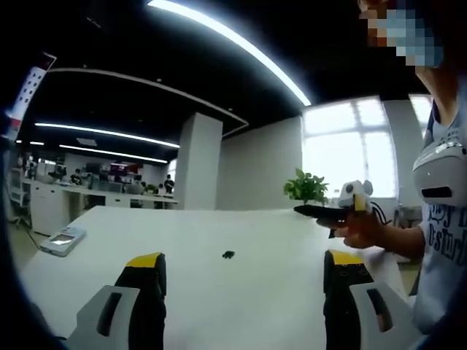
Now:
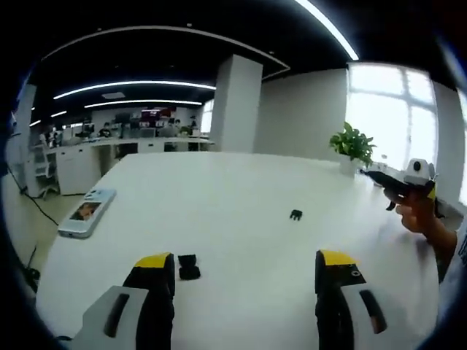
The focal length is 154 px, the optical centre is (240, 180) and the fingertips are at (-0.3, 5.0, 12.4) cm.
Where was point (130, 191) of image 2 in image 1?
[100, 234]
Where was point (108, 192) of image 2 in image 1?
[80, 231]
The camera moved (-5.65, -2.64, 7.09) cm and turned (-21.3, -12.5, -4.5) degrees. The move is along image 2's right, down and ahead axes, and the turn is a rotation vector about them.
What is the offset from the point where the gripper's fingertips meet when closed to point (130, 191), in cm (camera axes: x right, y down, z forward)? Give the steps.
In image 1: (100, 234)
Lens distortion: too large to triangulate
Estimated depth ≈ 25.2 cm
Right of the camera ≈ -21.9 cm
Down from the camera ≈ 2.2 cm
From the fingertips = (right, down, depth) - fingertips = (-21.9, 2.2, 25.2) - (-0.3, 5.0, 12.4) = (-21.6, -2.8, 12.8) cm
Is that point where the fingertips would close? no
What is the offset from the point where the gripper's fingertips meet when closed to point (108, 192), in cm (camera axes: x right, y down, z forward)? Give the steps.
In image 1: (80, 231)
Lens distortion: too large to triangulate
Estimated depth ≈ 20.8 cm
Right of the camera ≈ -24.5 cm
Down from the camera ≈ 2.3 cm
From the fingertips = (right, down, depth) - fingertips = (-24.5, 2.3, 20.8) - (-0.3, 5.0, 12.4) = (-24.2, -2.7, 8.4) cm
Is that point where the fingertips would close? no
